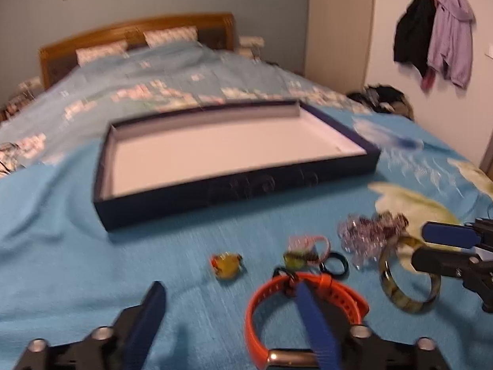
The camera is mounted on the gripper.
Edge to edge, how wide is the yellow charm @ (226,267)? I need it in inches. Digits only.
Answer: 0.8
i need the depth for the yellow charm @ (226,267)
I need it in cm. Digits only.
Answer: 15.0
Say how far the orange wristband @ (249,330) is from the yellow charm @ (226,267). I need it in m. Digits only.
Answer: 0.046
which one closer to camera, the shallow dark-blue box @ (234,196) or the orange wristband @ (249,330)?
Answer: orange wristband
